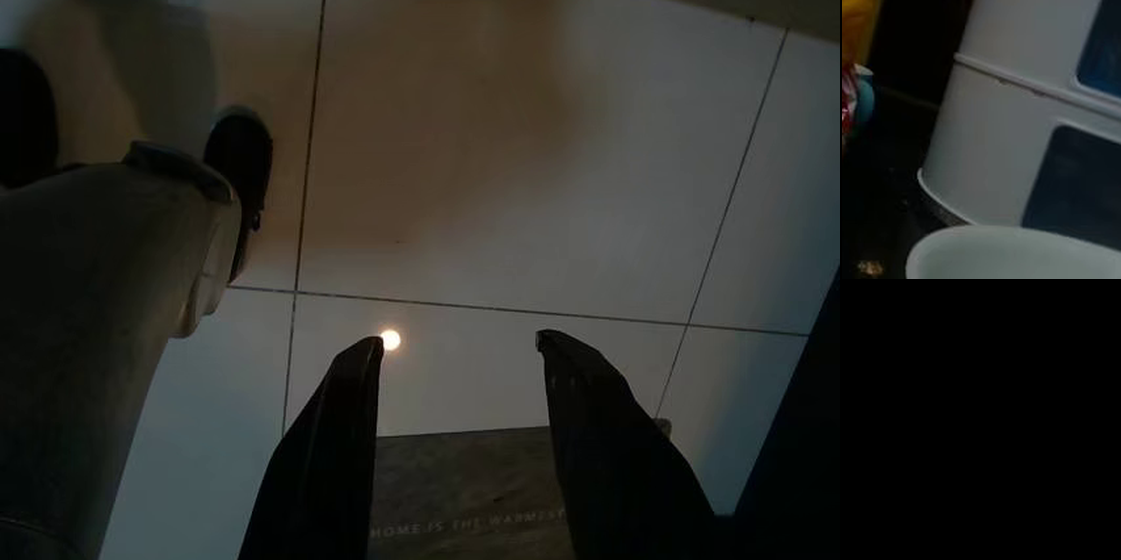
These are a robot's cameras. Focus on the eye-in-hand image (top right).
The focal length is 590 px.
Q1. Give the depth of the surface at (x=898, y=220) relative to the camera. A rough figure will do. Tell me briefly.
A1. The surface at (x=898, y=220) is at a depth of 0.39m.

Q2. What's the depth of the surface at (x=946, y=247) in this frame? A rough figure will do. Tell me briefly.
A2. The range from the camera to the surface at (x=946, y=247) is 0.19m.

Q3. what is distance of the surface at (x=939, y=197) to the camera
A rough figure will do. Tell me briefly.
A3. From the lens, the surface at (x=939, y=197) is about 0.42m away.

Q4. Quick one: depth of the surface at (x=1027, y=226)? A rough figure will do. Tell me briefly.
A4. Relative to the camera, the surface at (x=1027, y=226) sits at a depth of 0.39m.

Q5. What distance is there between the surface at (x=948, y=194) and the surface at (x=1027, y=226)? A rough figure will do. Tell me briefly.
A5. Measured in 3D, the distance from the surface at (x=948, y=194) to the surface at (x=1027, y=226) is 0.06m.

